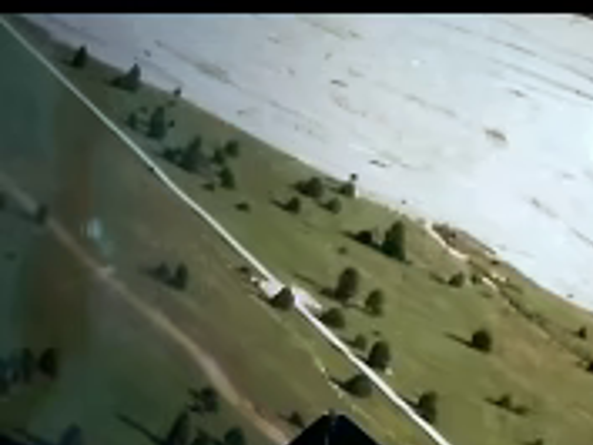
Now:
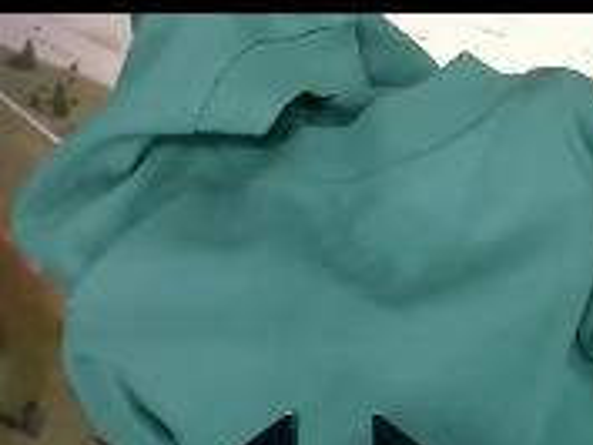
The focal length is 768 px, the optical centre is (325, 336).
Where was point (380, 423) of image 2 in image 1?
on the gripper
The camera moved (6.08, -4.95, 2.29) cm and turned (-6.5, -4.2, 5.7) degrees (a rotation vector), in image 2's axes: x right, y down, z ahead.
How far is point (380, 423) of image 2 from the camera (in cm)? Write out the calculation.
In image 1: it moves with the camera, so can't triangulate
Estimated depth ≈ 19.2 cm
